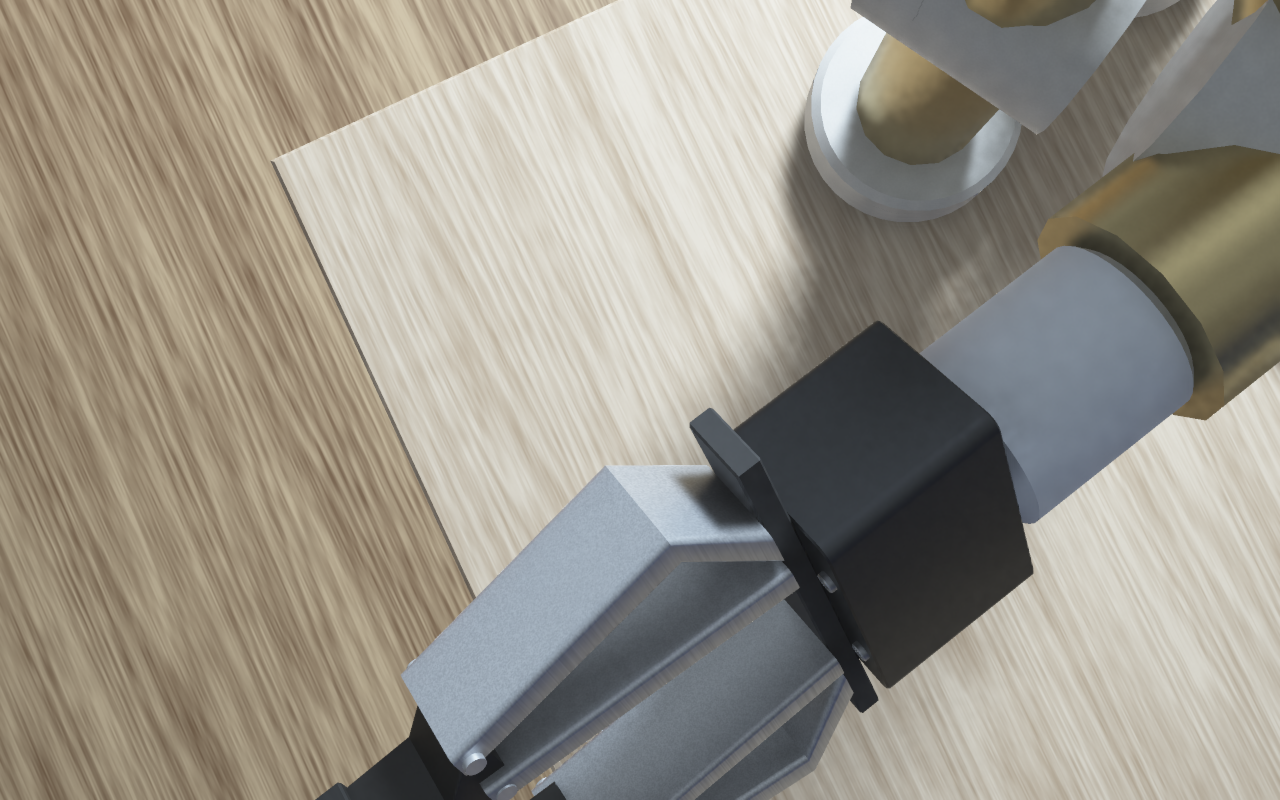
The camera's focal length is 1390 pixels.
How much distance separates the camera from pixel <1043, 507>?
~31 centimeters.
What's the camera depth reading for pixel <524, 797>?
~159 centimeters.
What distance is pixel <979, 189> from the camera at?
~66 centimeters.
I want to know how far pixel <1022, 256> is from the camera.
~69 centimeters.
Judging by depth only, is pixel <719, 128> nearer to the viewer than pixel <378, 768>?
No.
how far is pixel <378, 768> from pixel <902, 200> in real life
~44 centimeters.
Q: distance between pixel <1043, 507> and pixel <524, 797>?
~138 centimeters.
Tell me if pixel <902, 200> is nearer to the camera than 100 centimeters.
Yes.
